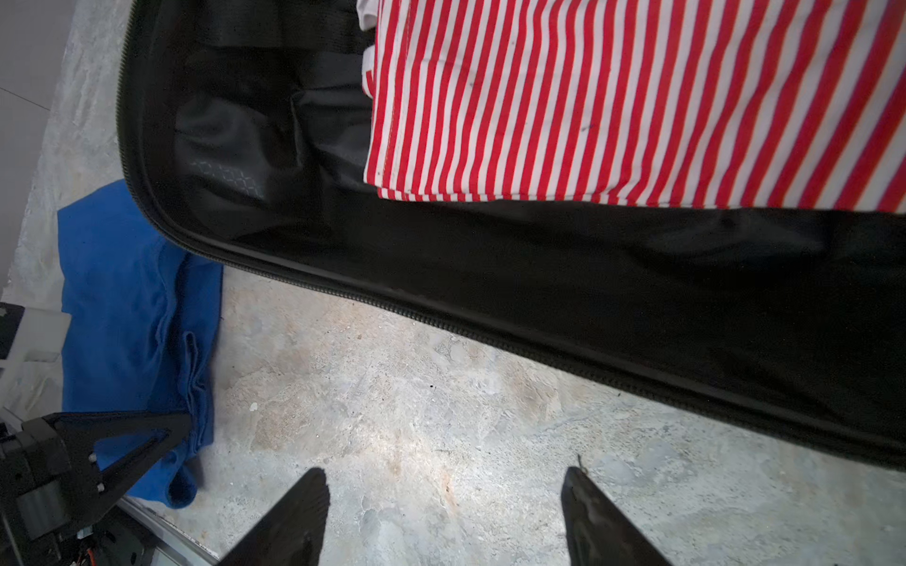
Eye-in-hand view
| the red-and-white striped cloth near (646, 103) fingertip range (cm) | 18.7 |
